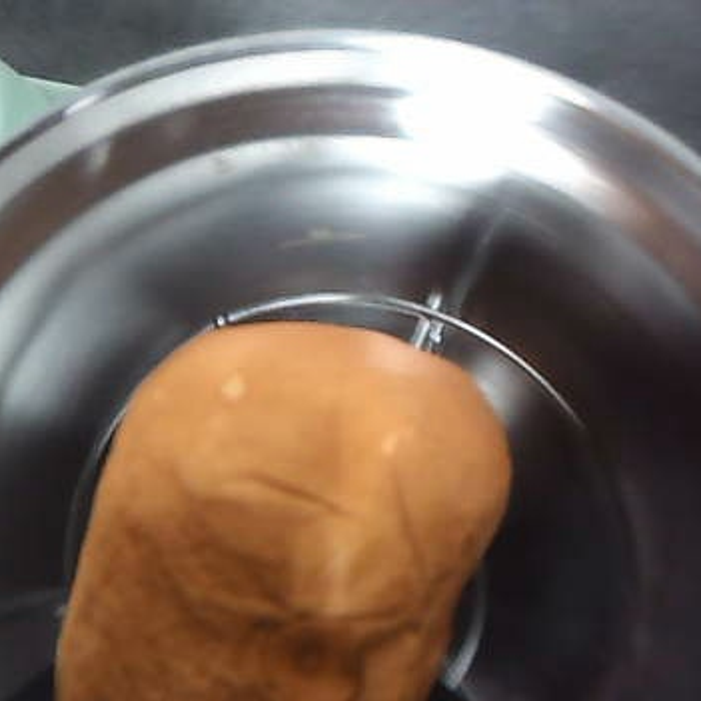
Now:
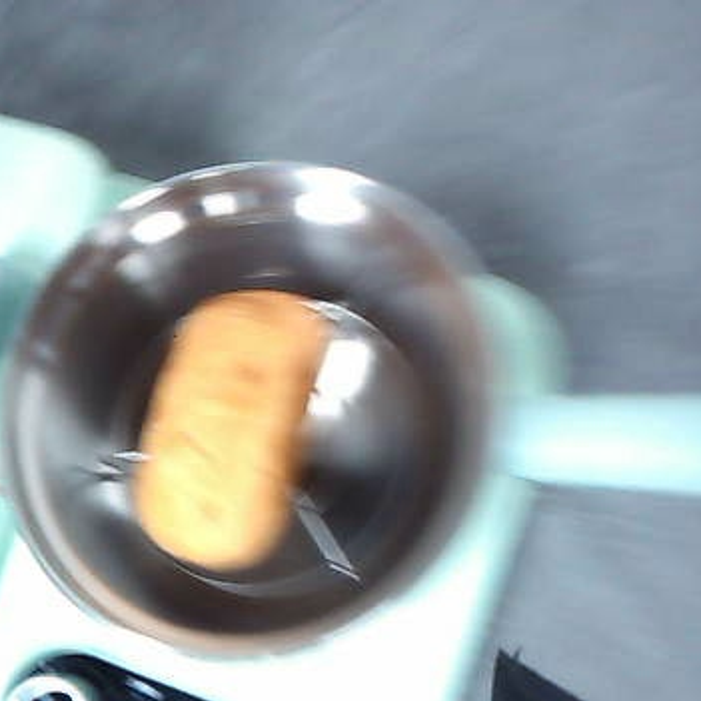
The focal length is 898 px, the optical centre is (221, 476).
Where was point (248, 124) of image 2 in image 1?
out of view
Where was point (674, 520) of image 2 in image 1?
out of view
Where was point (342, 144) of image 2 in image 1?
out of view
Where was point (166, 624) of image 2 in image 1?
out of view
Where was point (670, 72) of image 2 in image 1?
out of view
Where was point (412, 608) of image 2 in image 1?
out of view
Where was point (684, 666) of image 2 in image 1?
out of view
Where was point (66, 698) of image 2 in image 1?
out of view
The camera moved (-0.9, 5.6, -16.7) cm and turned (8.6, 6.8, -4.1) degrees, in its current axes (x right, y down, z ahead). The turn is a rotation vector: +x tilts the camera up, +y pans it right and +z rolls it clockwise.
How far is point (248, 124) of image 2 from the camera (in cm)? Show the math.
Same point in image 1: out of view, so can't triangulate
Depth ≈ 44.6 cm
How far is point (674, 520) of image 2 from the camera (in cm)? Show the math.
Same point in image 1: out of view, so can't triangulate
Depth ≈ 38.7 cm
